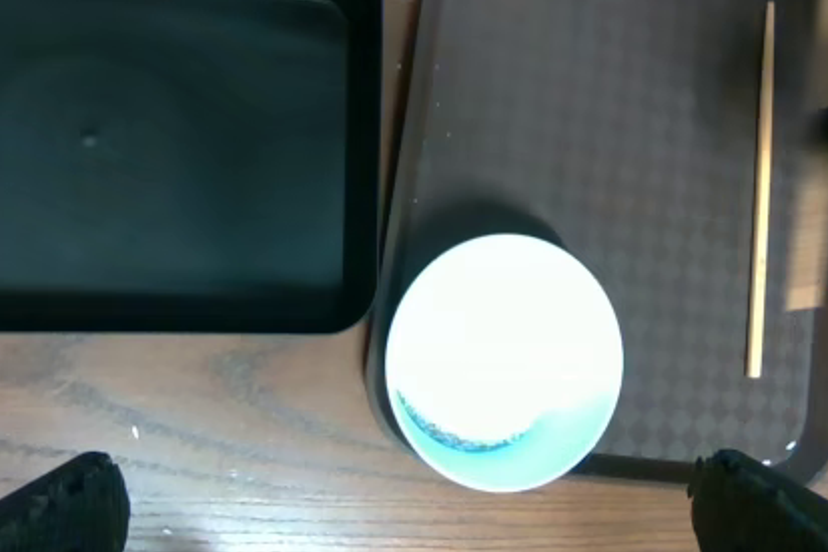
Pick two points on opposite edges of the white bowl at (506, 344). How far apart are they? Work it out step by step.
True span ≈ 12.3 cm
Edge pixels: (504, 235), (504, 490)
Span in the image = 490 − 235 = 255 px
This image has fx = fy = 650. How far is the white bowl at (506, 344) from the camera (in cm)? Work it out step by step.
Distance from the camera = focal length × true span / span in the image = 650 × 12.3 / 255 = 31.4 cm
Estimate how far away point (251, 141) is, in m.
0.33
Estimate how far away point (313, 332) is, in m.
0.31
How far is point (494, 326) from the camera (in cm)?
34.2
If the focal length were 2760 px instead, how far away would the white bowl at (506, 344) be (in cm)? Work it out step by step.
Distance from the camera = focal length × true span / span in the image = 2760 × 12.3 / 255 = 133.1 cm
